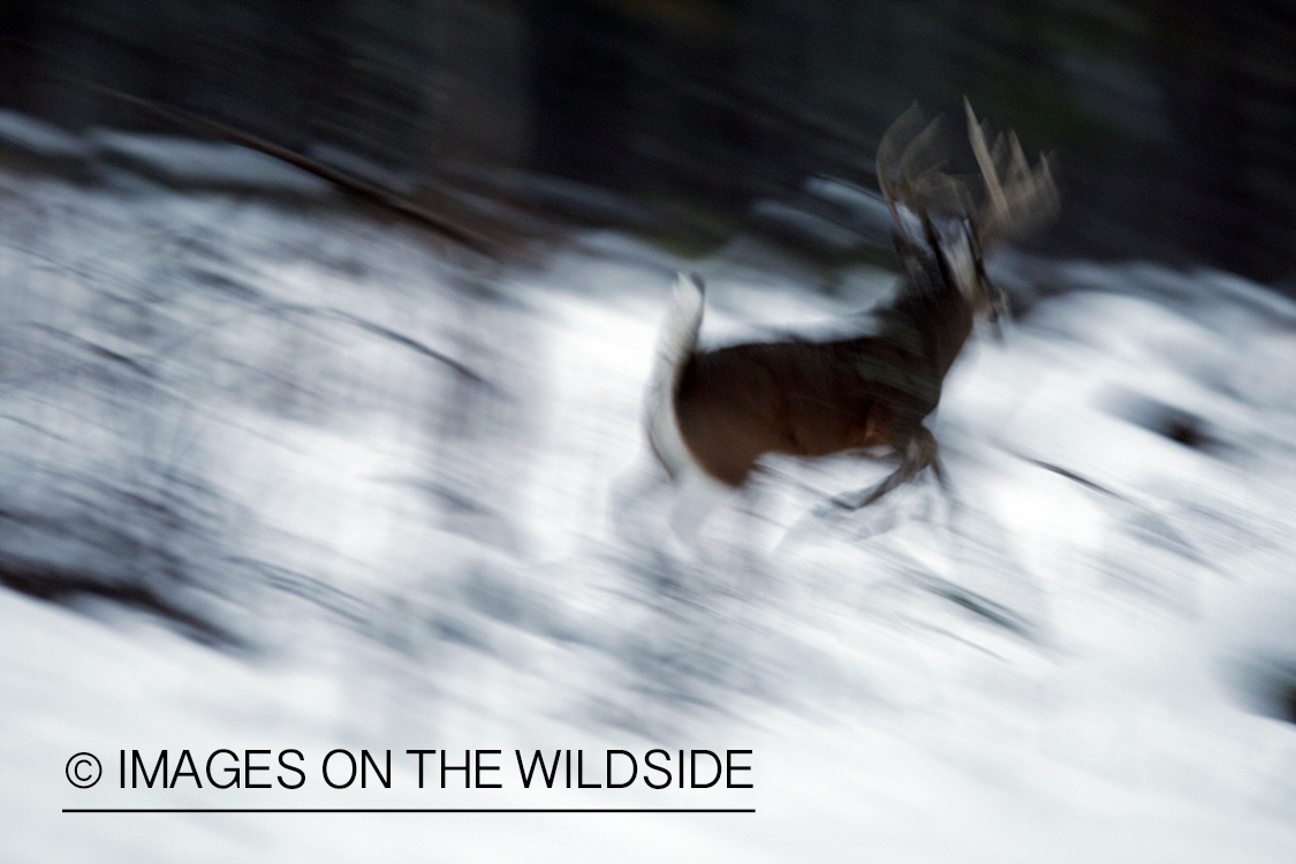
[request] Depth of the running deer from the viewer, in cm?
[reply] 373
